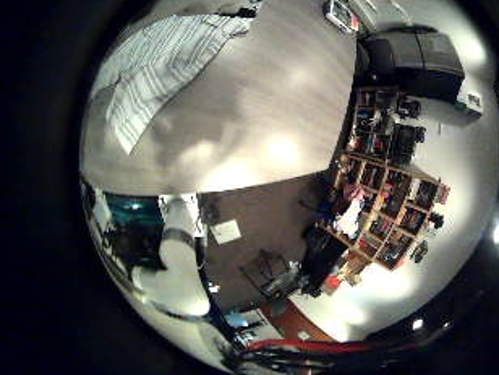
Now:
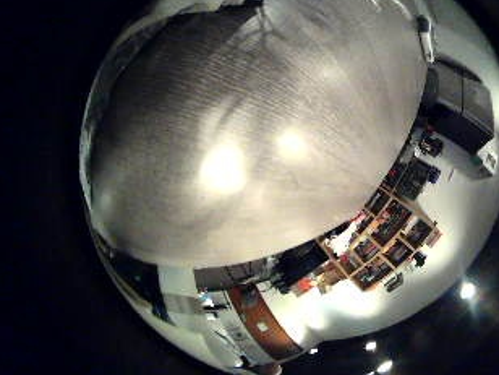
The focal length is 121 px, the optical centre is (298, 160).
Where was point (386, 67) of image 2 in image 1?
[274, 57]
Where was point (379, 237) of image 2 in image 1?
[389, 211]
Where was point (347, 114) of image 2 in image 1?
[252, 86]
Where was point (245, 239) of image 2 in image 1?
[220, 157]
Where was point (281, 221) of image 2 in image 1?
[238, 145]
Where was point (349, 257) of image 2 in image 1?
[366, 240]
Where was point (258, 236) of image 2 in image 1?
[227, 156]
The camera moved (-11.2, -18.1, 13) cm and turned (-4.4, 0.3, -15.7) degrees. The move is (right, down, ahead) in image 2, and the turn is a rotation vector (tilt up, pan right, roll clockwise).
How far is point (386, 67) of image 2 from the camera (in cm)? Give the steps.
Same point in image 1: (274, 57)
Lens distortion: too large to triangulate
Depth ≈ 12.1 cm
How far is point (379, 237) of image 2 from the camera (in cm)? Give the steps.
Same point in image 1: (389, 211)
Lens distortion: too large to triangulate
Depth ≈ 148.2 cm
